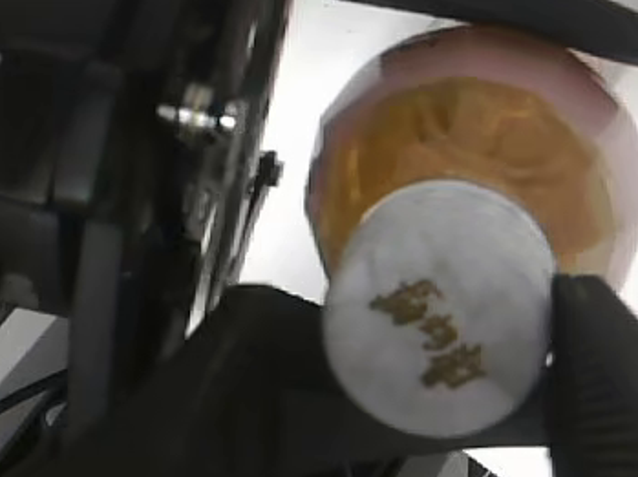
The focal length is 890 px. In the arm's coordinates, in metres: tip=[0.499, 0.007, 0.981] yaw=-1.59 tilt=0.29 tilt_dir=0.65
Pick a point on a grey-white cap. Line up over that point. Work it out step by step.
Grey-white cap: pixel (441, 286)
Where the gripper would land: (414, 348)
Offset right in the image ~ 0.006 m
Offset up in the image ~ 0.013 m
Image right, in the arm's axes = (cos(yaw), sin(yaw)) = (cos(-1.59), sin(-1.59)) = (-0.019, -1.000)
Image up, in the arm's axes = (-sin(yaw), cos(yaw)) = (1.000, -0.019)
Move = offset right * image right + offset up * image up = 0.006 * (-0.019, -1.000) + 0.013 * (1.000, -0.019) = (0.013, -0.006) m
Target = tip + move = (0.499, 0.007) + (0.013, -0.006) = (0.512, 0.001) m
Distance to move = sqrt(0.013**2 + (-0.006)**2) = 0.014 m
Already lined up (within 0.02 m)? 0.014 < 0.02, so yes
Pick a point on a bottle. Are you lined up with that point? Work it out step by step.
Bottle: pixel (478, 170)
Where the gripper would land: (414, 348)
Offset right in the image ~ 0.007 m
Offset up in the image ~ 0.019 m
Image right, in the arm's axes = (cos(yaw), sin(yaw)) = (cos(-1.59), sin(-1.59)) = (-0.019, -1.000)
Image up, in the arm's axes = (-sin(yaw), cos(yaw)) = (1.000, -0.019)
Move = offset right * image right + offset up * image up = 0.007 * (-0.019, -1.000) + 0.019 * (1.000, -0.019) = (0.019, -0.007) m
Target = tip + move = (0.499, 0.007) + (0.019, -0.007) = (0.518, 0.000) m
Distance to move = sqrt(0.019**2 + (-0.007)**2) = 0.02025 m
Lined up (within 0.02 m)? 0.02025 >= 0.02, so no
